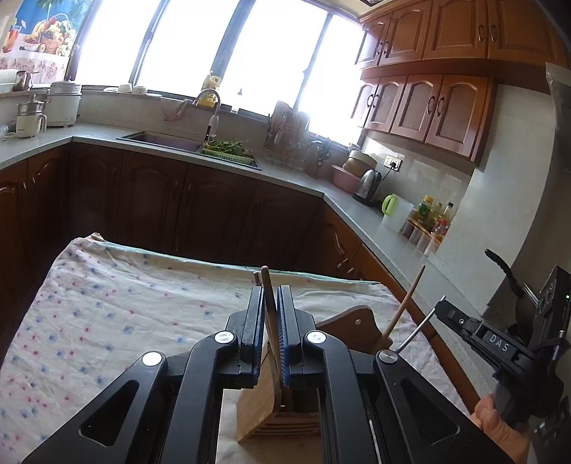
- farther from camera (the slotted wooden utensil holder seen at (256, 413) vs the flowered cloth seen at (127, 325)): flowered cloth
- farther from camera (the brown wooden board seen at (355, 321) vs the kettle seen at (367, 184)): kettle
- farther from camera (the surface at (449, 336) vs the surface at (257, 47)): surface at (257, 47)
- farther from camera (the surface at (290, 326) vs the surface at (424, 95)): surface at (424, 95)
